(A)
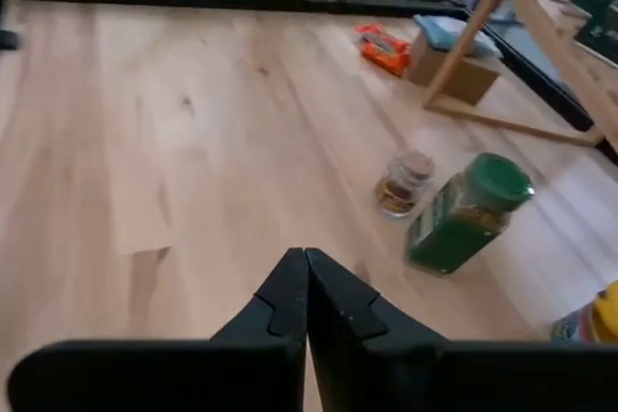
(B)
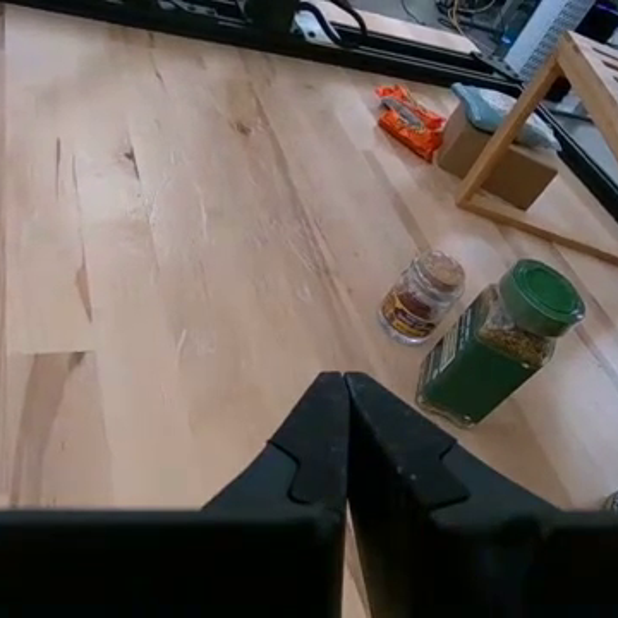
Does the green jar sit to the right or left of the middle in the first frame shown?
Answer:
Right
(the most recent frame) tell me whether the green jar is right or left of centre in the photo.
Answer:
Right
